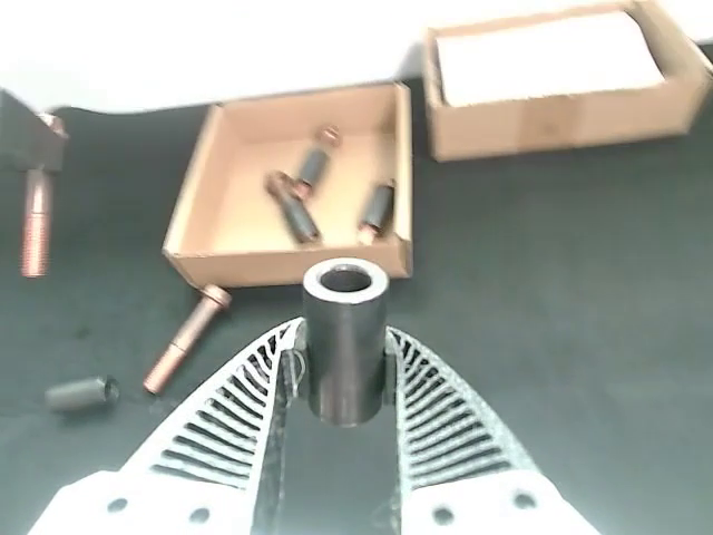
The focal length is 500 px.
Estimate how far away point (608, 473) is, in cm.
25.3
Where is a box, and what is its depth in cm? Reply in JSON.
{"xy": [280, 266], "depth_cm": 32.3}
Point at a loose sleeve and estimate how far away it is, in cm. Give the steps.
Pixel: (81, 392)
Edge pixels: (78, 380), (84, 409)
Apparent size = √((84 − 78)² + (409 − 380)²) = 30 px
Physical size ≈ 1.8 cm
Distance from the camera = focal length × physical size ÷ apparent size = 500 × 1.8 ÷ 30 = 30.0 cm
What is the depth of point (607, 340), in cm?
29.5
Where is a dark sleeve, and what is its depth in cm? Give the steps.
Pixel: (347, 357)
Edge pixels: (346, 259), (346, 426)
Apparent size = 426 − 259 = 167 px
Physical size ≈ 4.3 cm
Distance from the camera = focal length × physical size ÷ apparent size = 500 × 4.3 ÷ 167 = 12.9 cm
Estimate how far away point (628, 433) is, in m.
0.263
